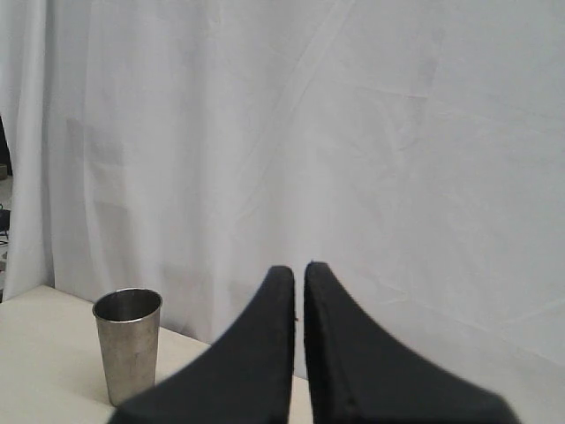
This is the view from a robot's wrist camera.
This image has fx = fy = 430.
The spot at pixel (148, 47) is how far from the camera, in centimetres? 70.5 cm
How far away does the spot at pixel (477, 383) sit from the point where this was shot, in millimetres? 607 mm
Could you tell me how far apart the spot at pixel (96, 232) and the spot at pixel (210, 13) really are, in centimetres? 48.1 cm
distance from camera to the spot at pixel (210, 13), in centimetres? 64.5 cm
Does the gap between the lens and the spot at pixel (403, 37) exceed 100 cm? no
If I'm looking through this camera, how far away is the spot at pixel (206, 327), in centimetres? 80.1 cm
